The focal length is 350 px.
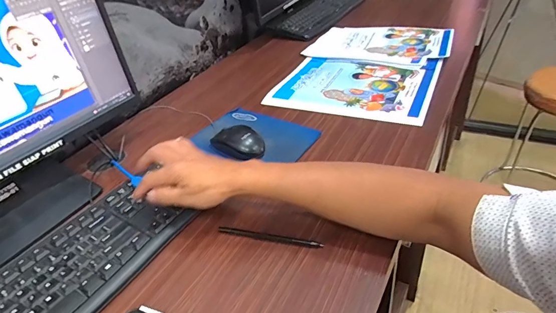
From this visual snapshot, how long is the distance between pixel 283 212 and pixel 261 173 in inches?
3.64

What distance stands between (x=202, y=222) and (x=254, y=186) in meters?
0.115

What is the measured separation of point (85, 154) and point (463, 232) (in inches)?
24.62

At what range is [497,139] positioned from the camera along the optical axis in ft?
6.436

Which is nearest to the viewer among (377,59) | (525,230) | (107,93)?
(525,230)

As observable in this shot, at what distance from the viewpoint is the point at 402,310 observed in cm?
113.7

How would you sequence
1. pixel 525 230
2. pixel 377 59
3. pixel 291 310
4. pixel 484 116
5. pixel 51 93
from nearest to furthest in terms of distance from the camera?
pixel 525 230 → pixel 291 310 → pixel 51 93 → pixel 377 59 → pixel 484 116

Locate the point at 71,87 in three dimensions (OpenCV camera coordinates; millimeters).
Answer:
(-323, -108, 555)

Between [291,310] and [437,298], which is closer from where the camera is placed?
[291,310]

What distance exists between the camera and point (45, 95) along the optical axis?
0.526 metres

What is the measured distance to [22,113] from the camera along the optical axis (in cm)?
50.7

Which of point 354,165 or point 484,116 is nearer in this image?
point 354,165

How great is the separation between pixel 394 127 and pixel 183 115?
0.405 m

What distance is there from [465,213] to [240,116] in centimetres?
46.7

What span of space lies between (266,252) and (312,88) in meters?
0.446

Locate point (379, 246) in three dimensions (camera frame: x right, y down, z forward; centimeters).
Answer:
(12.4, 10.9, 43.1)

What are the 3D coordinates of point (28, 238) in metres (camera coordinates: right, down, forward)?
(-0.352, 0.115, 0.500)

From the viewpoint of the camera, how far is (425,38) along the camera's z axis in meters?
0.963

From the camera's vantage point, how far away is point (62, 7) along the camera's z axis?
20.39 inches

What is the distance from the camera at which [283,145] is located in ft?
2.118

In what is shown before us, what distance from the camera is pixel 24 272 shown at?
1.422ft

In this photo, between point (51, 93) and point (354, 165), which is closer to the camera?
point (354, 165)

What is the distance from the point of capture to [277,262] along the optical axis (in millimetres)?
424
